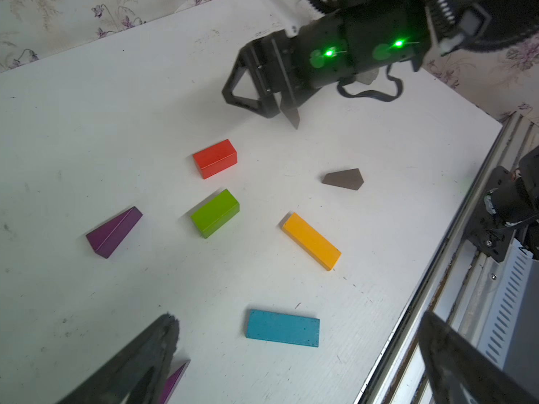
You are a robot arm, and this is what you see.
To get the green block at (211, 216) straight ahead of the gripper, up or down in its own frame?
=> down
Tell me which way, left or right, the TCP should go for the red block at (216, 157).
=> left
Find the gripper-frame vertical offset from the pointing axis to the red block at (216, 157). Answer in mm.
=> down by 44 mm
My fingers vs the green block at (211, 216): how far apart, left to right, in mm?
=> left by 117 mm
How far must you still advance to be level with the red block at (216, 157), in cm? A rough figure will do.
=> 29 cm
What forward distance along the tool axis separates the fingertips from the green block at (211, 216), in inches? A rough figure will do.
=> 9 in
